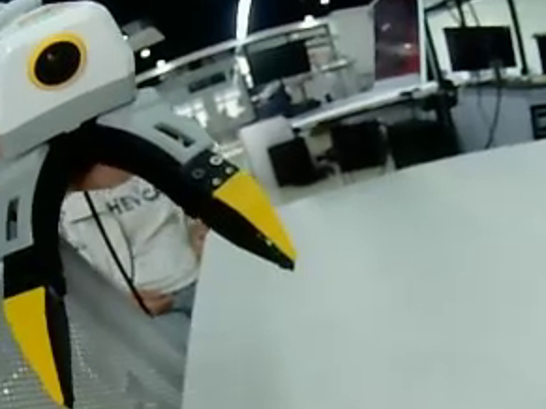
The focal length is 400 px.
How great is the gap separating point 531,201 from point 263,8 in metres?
4.642

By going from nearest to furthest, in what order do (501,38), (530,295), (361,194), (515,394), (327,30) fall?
(515,394), (530,295), (361,194), (501,38), (327,30)

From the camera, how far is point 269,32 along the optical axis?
15.218 feet

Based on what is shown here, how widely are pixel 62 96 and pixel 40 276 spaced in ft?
0.283

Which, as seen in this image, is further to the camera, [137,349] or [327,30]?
[327,30]

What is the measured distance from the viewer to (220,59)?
4.607 meters

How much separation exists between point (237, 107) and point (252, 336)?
4.521 metres

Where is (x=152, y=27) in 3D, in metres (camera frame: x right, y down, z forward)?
(-1.335, -1.993, 3.934)

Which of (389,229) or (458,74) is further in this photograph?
(458,74)

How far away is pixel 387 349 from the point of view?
20.6 centimetres

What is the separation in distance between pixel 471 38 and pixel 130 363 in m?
2.565

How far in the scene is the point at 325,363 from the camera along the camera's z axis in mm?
213

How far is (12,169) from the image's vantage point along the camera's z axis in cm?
16.9

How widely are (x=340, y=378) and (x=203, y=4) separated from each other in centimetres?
454.0

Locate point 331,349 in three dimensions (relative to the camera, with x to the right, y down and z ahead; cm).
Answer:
(3.4, 8.6, 22.2)

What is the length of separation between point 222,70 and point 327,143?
2166mm

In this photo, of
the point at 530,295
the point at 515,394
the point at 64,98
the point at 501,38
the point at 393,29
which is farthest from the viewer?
the point at 501,38

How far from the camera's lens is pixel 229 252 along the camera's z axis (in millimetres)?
445

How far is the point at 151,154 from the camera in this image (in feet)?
0.612

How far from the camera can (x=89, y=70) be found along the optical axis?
17.2 cm

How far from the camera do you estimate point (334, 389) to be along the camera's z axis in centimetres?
19.0

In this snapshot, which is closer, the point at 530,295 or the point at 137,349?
the point at 530,295

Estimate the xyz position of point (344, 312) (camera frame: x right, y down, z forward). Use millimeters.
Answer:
(48, 73, 258)
